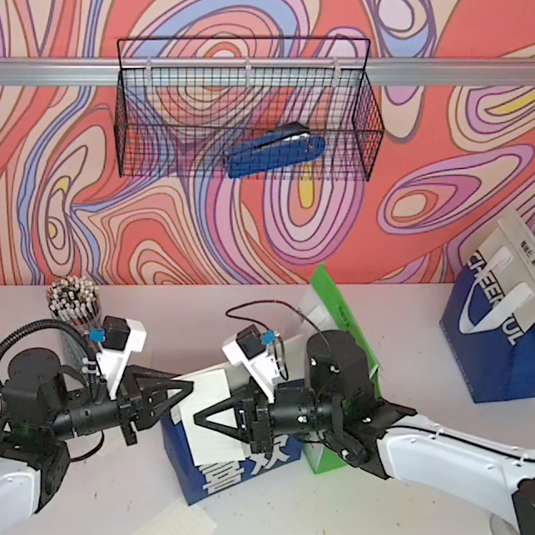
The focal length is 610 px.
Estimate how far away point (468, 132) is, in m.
1.02
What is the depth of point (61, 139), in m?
1.01
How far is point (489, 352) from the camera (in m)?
0.96
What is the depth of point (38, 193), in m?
1.09
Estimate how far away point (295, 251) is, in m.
1.21
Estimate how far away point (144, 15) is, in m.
0.88
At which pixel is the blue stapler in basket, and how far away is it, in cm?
(293, 143), 90.1 cm
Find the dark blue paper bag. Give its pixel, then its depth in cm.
(493, 349), 95.8 cm
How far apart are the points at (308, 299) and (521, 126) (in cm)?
47.5
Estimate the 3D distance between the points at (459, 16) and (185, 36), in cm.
39.3
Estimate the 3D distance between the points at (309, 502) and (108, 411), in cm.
39.2
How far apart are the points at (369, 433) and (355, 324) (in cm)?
20.2
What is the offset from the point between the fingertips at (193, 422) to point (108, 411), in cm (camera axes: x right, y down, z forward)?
-10.0, -2.2, -7.2
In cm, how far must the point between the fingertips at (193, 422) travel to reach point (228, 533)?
22.0
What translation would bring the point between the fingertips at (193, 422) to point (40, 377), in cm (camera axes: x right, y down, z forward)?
-16.4, -6.5, -13.8
